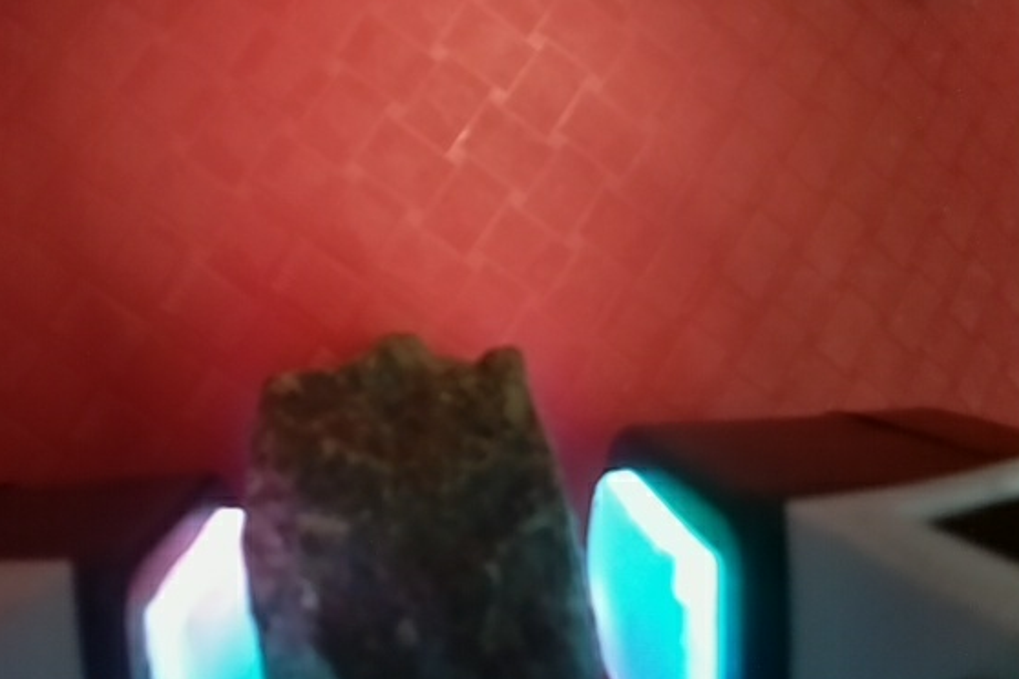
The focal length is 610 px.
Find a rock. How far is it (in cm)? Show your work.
Position in the image: (413, 555)
Edges: (245, 557), (566, 506)
Span in pixels = sqrt((566 - 245)^2 + (557 - 506)^2) = 325 px
Real span ≈ 2.5 cm
Depth = focal length * real span / span in pixels = 610 * 2.5 / 325 = 4.7 cm
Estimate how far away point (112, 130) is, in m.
0.063
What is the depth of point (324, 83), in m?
0.067
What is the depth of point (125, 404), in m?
0.064
